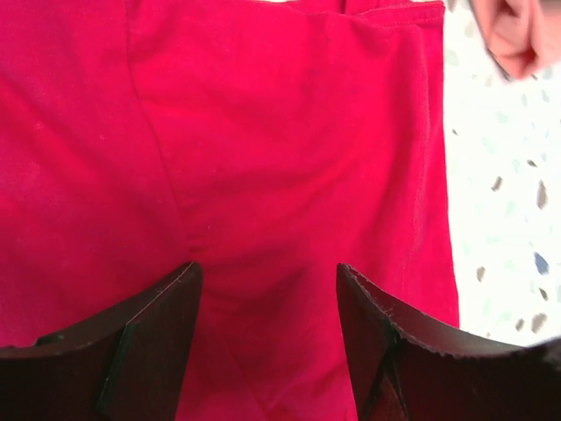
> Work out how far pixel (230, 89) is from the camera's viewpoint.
15.2 cm
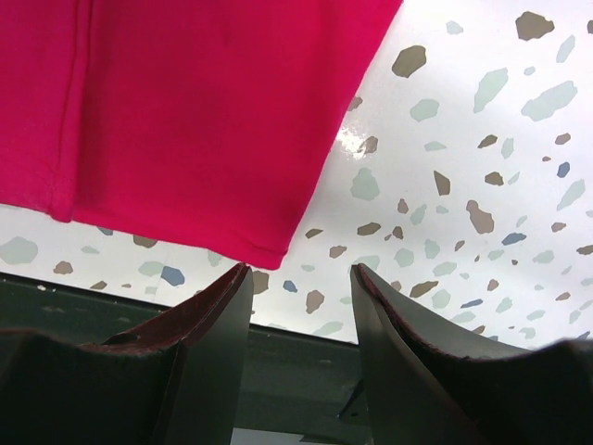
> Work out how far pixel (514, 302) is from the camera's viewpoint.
26.8 cm
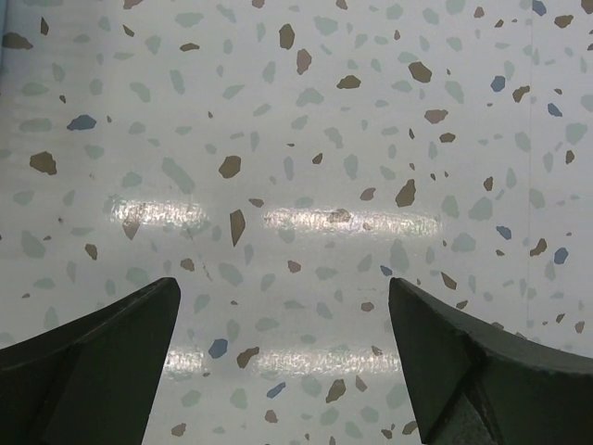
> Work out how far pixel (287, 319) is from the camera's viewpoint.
27.4 cm
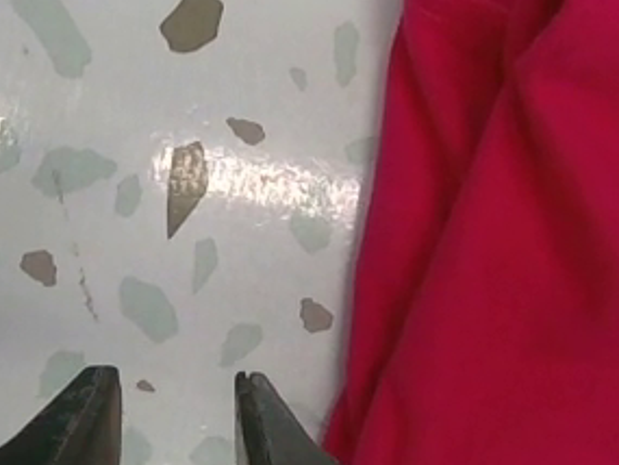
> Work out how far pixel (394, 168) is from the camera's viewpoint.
24.5 cm
